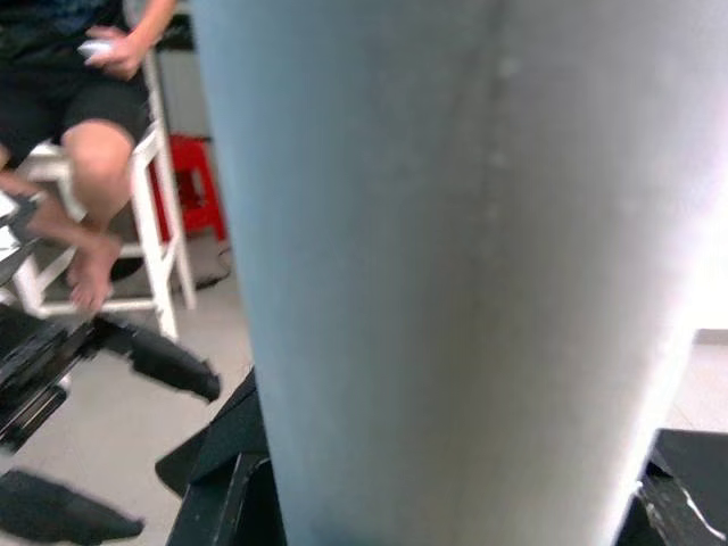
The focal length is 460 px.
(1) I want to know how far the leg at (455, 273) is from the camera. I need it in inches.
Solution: Estimated at 1.9 inches.
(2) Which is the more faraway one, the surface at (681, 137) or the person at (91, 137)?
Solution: The person at (91, 137), it's more distant.
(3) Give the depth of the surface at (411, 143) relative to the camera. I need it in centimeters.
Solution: I'd say 4.4 centimeters.
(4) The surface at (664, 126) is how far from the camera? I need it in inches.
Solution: 1.7 inches or so.
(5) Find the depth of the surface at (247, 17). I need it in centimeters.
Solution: About 4.5 centimeters.
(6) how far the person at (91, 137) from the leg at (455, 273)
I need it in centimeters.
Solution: That's roughly 110.6 centimeters.
